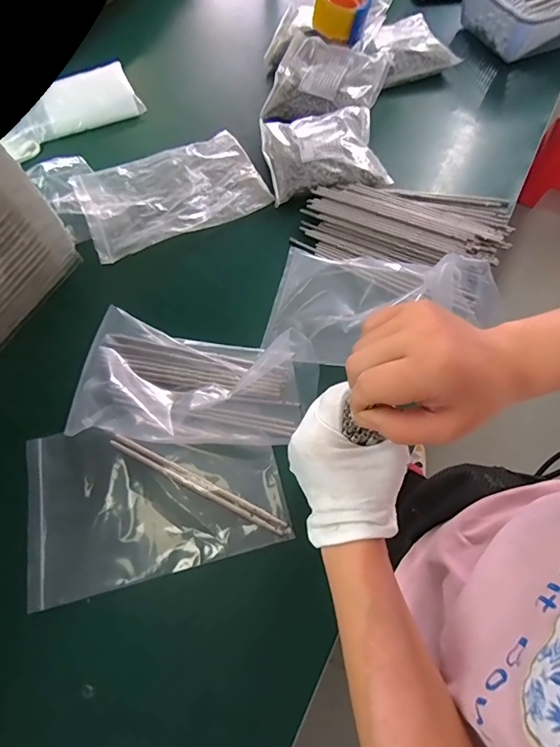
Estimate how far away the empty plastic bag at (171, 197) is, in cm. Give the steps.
Edges: (86, 221), (252, 162)
Real size: about 29.4 cm
Size in the image = sqrt((252 - 86)^2 + (221 - 162)^2) = 176 px
Focal length: about 430 px
Depth = focal length * real size / size in the image = 430 * 29.4 / 176 = 71.8 cm
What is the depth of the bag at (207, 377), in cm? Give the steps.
Edges: (84, 365), (314, 398)
Real size: about 31.0 cm
Size in the image = sqrt((314 - 84)^2 + (398 - 365)^2) = 232 px
Depth = focal length * real size / size in the image = 430 * 31.0 / 232 = 57.5 cm
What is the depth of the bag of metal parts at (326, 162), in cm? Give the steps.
Edges: (275, 202), (393, 181)
Real size: about 20.5 cm
Size in the image = sqrt((393 - 275)^2 + (202 - 181)^2) = 120 px
Depth = focal length * real size / size in the image = 430 * 20.5 / 120 = 73.5 cm
